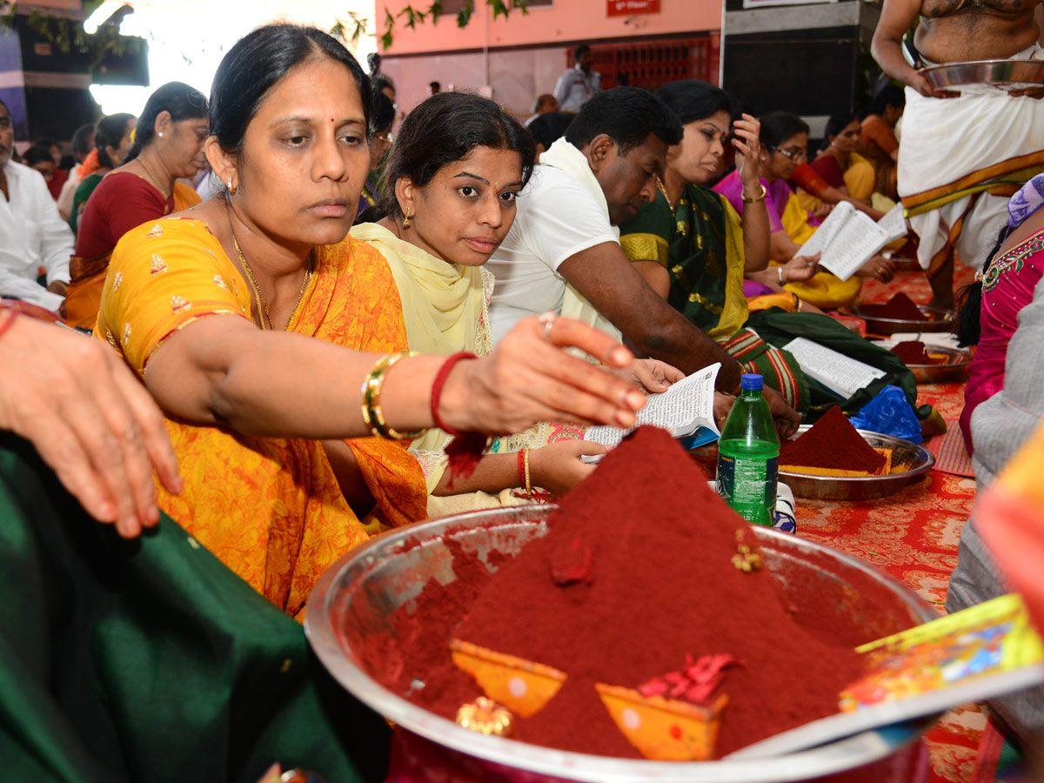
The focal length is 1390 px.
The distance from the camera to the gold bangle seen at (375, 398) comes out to 4 feet.
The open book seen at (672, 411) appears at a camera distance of 5 feet.
